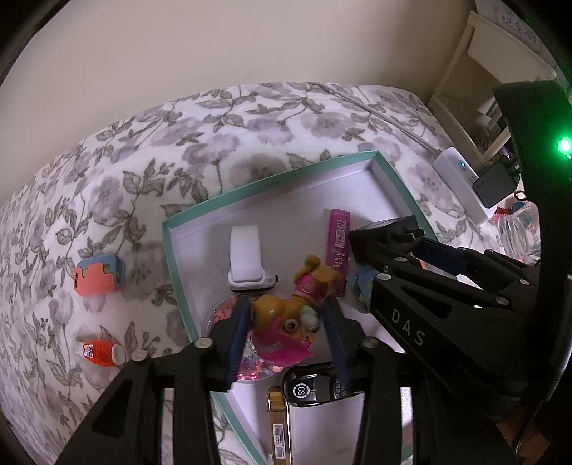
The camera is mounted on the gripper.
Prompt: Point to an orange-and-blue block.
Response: 98,275

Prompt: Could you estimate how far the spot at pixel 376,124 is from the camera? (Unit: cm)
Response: ~26.9 cm.

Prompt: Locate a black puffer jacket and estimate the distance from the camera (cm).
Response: Not in the image.

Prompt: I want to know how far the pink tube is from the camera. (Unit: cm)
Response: ~18.7 cm.

